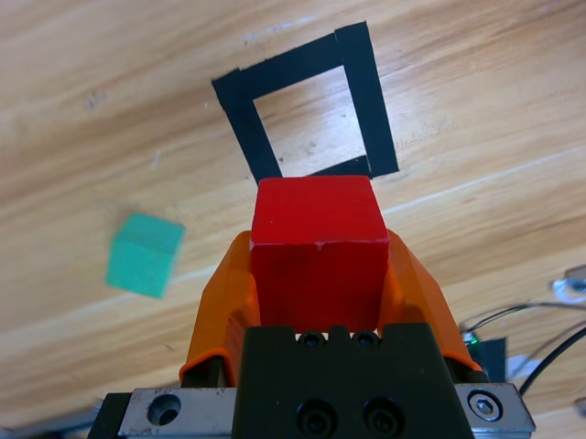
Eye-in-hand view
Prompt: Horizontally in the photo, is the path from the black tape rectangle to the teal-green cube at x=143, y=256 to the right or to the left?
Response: left

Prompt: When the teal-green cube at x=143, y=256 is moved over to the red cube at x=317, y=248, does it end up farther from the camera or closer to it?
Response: closer

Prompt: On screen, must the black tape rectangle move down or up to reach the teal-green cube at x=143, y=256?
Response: down

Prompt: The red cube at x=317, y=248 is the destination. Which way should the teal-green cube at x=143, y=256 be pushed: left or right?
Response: right

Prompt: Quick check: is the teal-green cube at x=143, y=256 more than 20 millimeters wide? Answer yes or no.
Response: yes

